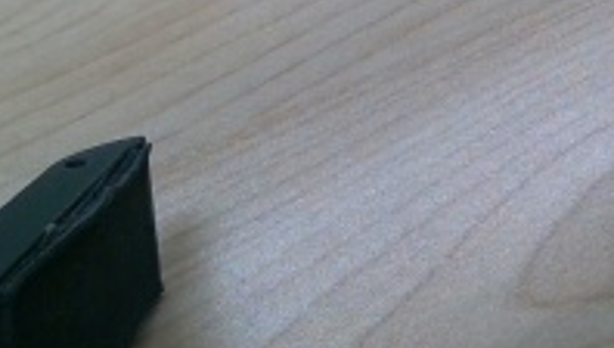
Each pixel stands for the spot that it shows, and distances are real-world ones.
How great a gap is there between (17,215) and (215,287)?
3.7cm

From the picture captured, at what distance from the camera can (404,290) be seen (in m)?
0.100

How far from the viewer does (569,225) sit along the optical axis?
0.334ft

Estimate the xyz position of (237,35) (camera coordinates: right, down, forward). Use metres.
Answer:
(-0.012, -0.025, 0.122)

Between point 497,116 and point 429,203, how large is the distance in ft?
0.065

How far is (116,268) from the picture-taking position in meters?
0.079

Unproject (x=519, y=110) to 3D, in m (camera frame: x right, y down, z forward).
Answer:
(0.036, -0.011, 0.111)

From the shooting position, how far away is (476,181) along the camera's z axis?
0.106 m

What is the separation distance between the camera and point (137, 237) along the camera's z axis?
0.280ft

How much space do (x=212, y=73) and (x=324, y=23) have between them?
0.86 inches

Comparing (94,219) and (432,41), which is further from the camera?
(432,41)

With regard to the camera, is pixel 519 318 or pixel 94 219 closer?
pixel 94 219

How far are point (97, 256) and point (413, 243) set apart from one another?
0.048 m

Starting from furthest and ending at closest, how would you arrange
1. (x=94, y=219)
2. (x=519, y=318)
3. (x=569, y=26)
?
(x=569, y=26) → (x=519, y=318) → (x=94, y=219)

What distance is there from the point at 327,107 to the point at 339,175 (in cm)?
1.3

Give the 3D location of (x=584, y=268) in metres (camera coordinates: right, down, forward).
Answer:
(0.042, 0.014, 0.099)

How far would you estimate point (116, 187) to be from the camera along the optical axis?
0.258 ft

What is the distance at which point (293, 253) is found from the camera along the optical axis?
0.104m

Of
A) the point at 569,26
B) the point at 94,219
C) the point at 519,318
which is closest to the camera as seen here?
the point at 94,219

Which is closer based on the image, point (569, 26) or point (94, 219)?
point (94, 219)

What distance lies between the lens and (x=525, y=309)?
3.83 inches

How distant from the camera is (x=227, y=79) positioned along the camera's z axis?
118mm
